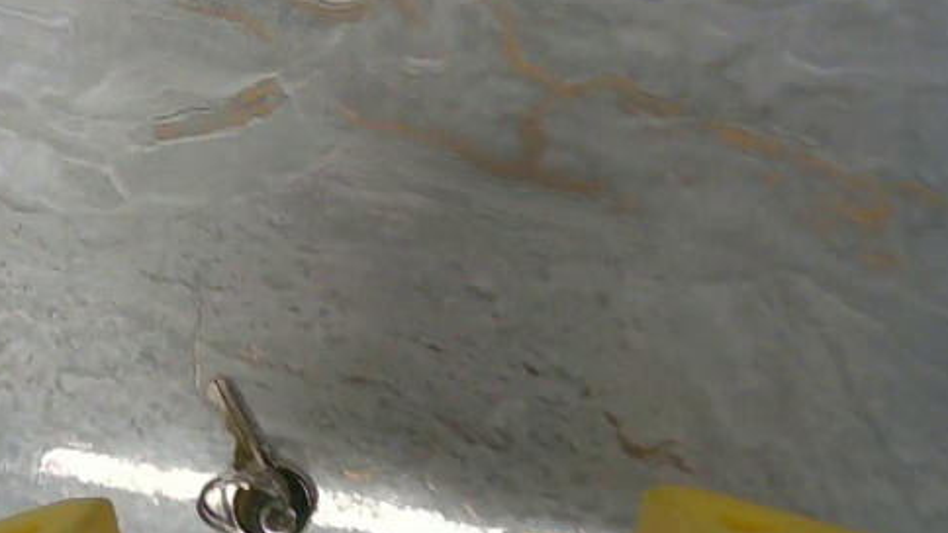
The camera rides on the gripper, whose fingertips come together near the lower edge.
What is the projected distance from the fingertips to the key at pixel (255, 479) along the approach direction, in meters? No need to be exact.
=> 0.03 m.
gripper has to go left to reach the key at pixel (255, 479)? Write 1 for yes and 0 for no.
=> 1
